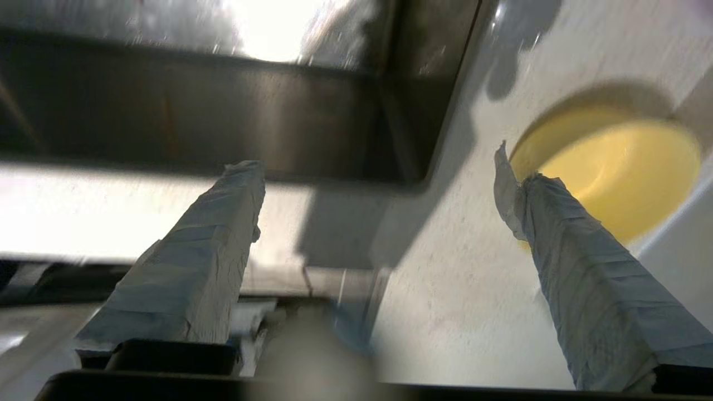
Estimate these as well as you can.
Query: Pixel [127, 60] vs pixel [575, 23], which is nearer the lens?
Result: Pixel [575, 23]
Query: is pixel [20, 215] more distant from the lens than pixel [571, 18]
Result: Yes
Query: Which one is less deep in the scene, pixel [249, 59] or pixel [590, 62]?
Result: Pixel [590, 62]
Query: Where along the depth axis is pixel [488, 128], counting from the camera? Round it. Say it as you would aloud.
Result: Twenty-six centimetres
